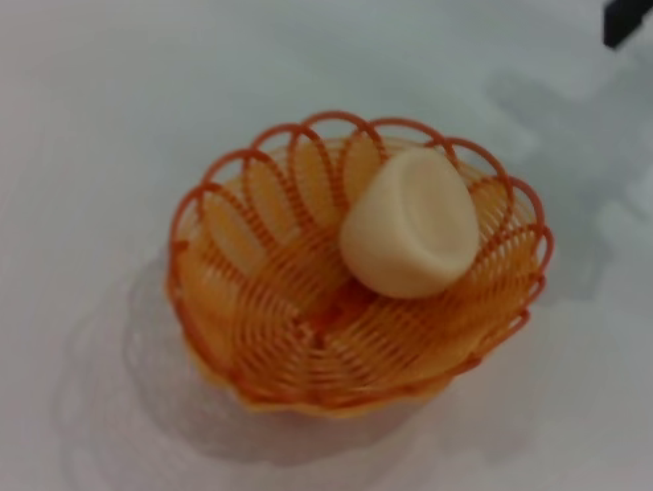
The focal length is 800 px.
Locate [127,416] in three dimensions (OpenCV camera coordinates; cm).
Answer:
(-7.0, 6.0, 28.7)

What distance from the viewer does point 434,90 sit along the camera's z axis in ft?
1.610

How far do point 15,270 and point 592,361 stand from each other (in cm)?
24.7

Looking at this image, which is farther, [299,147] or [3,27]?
[3,27]

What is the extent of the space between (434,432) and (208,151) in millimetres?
178

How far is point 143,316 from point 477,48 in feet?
1.070

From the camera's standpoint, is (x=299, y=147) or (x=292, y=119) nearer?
(x=299, y=147)

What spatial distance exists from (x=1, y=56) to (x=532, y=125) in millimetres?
300

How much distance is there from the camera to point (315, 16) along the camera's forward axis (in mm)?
520

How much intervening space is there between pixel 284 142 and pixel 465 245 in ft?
0.429

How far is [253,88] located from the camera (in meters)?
0.446

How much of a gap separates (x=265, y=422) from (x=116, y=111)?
0.188 m

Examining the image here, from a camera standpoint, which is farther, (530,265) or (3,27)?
(3,27)

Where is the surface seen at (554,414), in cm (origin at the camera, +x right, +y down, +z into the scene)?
(9.4, 7.0, 33.2)

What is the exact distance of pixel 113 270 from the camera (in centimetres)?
33.2

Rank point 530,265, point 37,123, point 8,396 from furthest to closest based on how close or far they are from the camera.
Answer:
point 37,123, point 530,265, point 8,396

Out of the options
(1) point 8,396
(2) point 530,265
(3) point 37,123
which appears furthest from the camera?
(3) point 37,123

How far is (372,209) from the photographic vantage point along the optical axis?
0.312 meters

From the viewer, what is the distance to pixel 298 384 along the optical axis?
0.960ft

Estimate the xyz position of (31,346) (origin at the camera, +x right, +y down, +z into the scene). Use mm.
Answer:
(-107, 36, 298)

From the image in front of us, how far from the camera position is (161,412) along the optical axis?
0.291 m

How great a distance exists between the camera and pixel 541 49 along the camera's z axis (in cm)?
56.3

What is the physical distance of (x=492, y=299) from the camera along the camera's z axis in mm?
330
